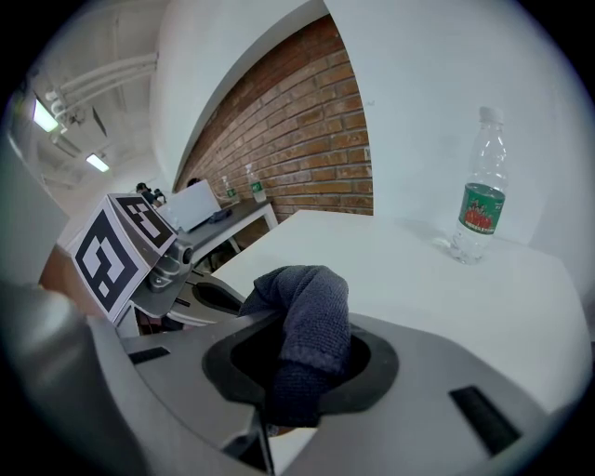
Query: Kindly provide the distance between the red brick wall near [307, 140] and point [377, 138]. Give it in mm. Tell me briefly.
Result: roughly 355 millimetres
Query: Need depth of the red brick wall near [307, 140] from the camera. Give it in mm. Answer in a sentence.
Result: The depth is 503 millimetres.
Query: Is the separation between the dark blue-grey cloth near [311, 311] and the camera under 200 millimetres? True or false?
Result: True.
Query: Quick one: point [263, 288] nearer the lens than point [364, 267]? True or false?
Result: True.
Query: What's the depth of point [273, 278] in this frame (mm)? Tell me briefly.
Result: Around 109 millimetres.
